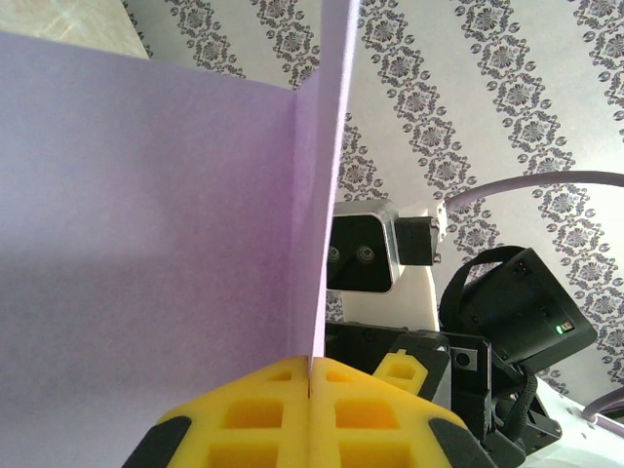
the paper plane at pixel [147, 195] up/down from approach axis (gripper frame) (cm; count up as positive): 3
forward gap from the jaw tips along the gripper's pointing direction to the paper plane at pixel [147, 195] (cm): 4
L/R offset from the gripper to the paper plane at pixel [147, 195] (cm; positive means right): -5
